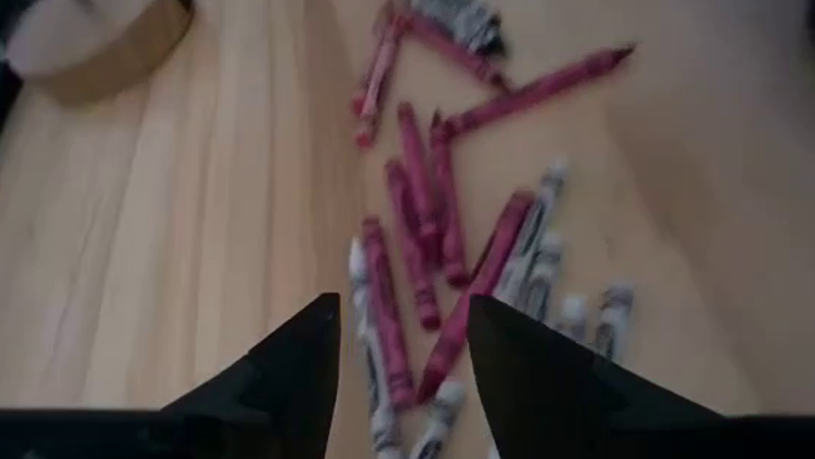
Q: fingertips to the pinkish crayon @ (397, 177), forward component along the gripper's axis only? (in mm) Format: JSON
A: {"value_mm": 118}
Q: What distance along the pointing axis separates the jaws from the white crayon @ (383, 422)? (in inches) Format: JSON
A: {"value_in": 1.4}
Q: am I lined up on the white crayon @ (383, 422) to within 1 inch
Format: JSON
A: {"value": false}
